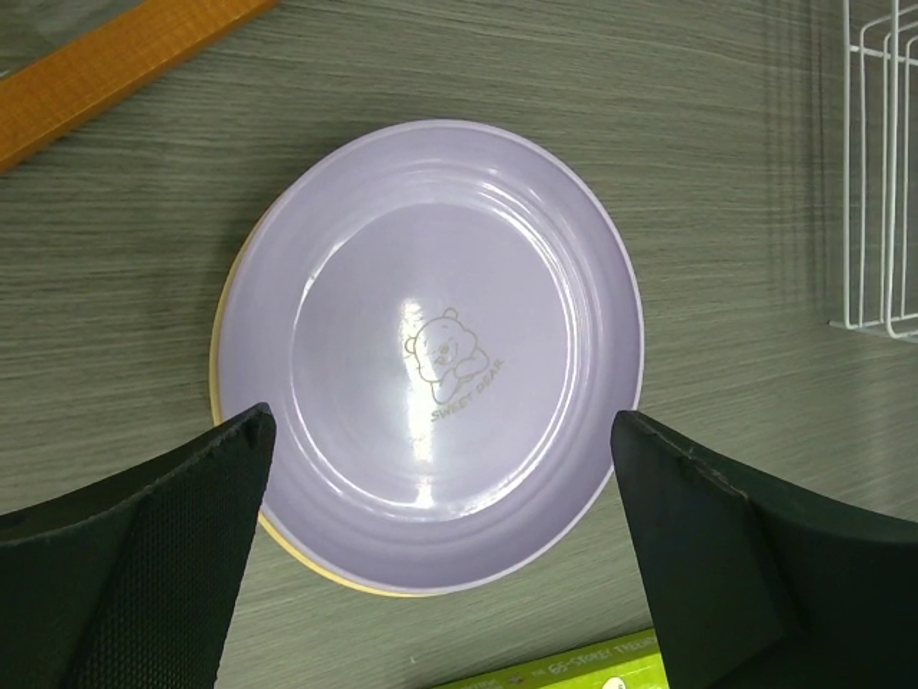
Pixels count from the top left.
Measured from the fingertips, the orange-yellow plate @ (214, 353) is 95 mm away.
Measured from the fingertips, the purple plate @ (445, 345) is 107 mm away.
